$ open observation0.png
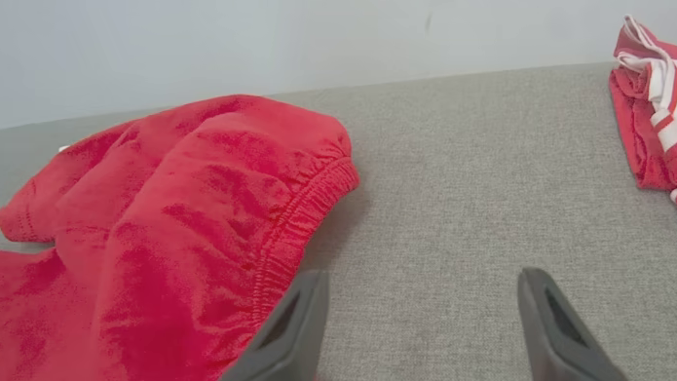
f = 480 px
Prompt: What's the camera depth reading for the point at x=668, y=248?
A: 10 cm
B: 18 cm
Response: B

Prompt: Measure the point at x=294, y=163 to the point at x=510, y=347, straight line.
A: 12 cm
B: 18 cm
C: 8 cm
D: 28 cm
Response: A

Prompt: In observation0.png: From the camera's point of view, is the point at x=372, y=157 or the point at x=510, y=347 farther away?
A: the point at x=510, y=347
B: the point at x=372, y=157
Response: B

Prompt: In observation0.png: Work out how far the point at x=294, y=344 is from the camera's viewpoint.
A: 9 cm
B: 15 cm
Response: A

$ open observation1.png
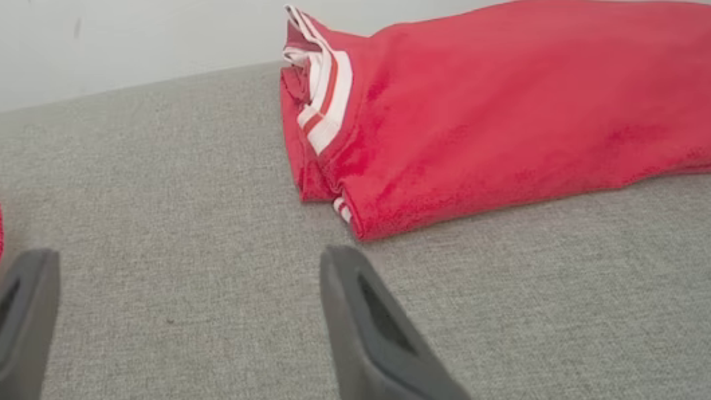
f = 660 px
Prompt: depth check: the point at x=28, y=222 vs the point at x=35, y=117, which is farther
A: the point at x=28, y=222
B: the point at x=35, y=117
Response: B

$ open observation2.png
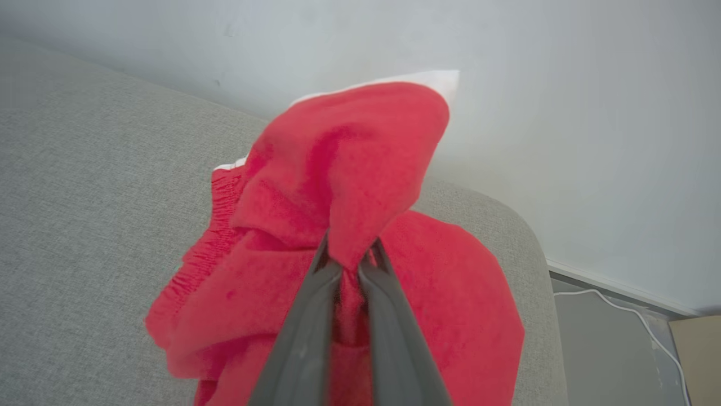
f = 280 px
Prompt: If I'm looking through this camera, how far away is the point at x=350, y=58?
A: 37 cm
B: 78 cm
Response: A

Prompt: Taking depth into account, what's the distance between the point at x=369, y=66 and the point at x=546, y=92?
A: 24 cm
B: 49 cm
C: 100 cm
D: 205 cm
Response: A

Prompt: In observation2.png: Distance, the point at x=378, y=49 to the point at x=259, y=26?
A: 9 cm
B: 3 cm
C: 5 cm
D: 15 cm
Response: D

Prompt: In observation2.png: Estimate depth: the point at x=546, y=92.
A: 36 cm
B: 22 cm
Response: A

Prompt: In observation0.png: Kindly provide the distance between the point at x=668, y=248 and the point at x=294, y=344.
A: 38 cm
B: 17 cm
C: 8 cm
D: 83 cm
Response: B

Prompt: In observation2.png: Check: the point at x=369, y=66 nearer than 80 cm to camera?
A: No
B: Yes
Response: B

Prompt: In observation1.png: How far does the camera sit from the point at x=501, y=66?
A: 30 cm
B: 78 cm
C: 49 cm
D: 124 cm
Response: A

